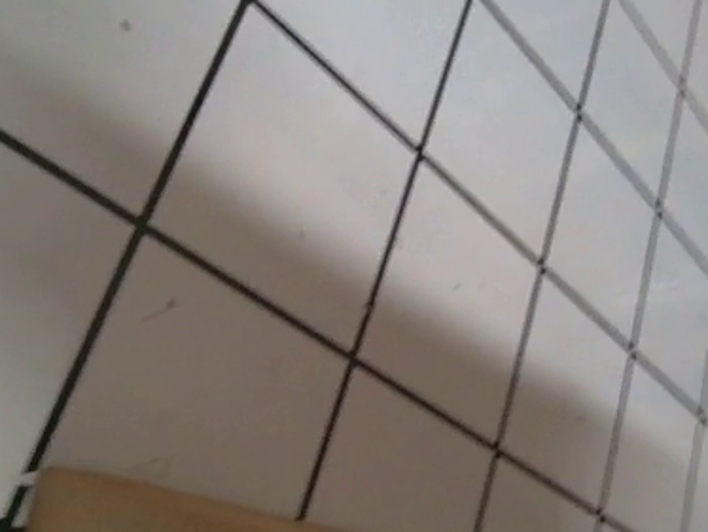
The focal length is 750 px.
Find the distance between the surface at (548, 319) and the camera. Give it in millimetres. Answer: 389 mm
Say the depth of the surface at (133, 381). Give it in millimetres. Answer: 230 mm
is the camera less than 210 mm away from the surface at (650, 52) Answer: no
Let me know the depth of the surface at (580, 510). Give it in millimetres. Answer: 389 mm
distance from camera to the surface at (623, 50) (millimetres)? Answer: 477 mm
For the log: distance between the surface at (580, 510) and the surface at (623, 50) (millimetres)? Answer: 278 mm
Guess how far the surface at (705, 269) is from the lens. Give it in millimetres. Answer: 524 mm
